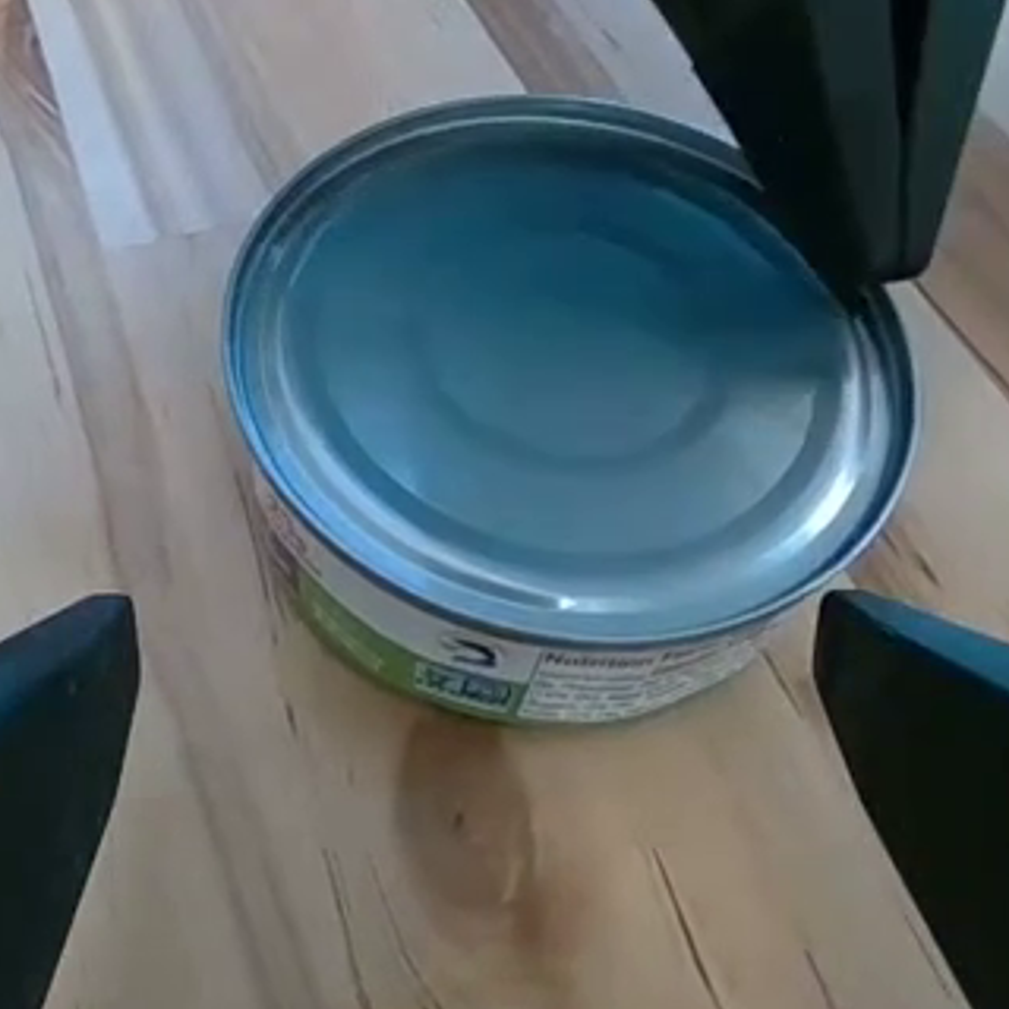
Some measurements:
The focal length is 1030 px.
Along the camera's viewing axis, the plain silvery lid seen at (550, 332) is 12.1 centimetres out.
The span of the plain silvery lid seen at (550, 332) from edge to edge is 7.5 centimetres.
